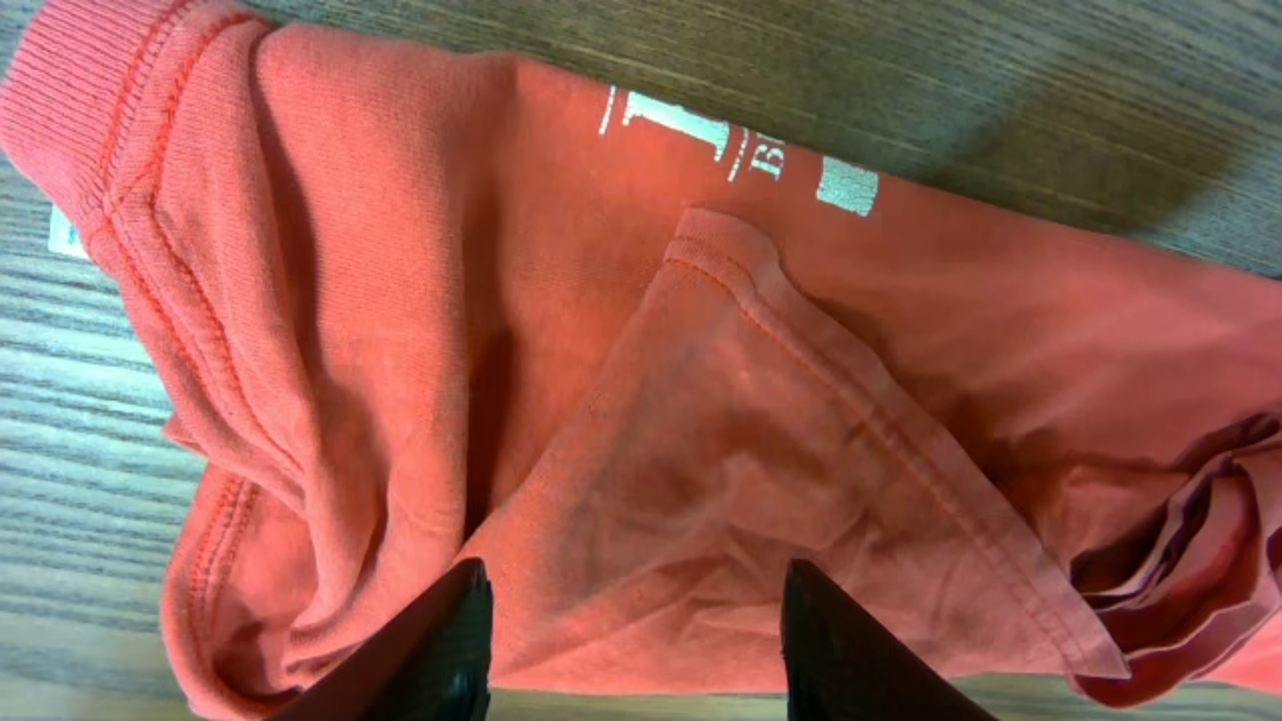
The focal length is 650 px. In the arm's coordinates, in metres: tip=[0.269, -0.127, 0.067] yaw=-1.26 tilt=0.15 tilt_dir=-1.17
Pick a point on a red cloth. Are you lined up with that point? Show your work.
Red cloth: pixel (571, 339)
Spot straight below the gripper: (600, 408)
Gap right in the image: about -0.006 m
Gap up in the image: about 0.011 m
Image right, in the arm's axes = (cos(yaw), sin(yaw)) = (cos(-1.26), sin(-1.26)) = (0.306, -0.952)
Image up, in the arm's axes = (-sin(yaw), cos(yaw)) = (0.952, 0.306)
Move = gap right * image right + gap up * image up = -0.006 * (0.306, -0.952) + 0.011 * (0.952, 0.306) = (0.009, 0.009) m
Target = tip + move = (0.269, -0.127) + (0.009, 0.009) = (0.278, -0.118) m
Distance to move = sqrt(0.009^2 + 0.009^2) = 0.013 m
Lined up (within 0.02 m)? 0.013 < 0.02, so yes
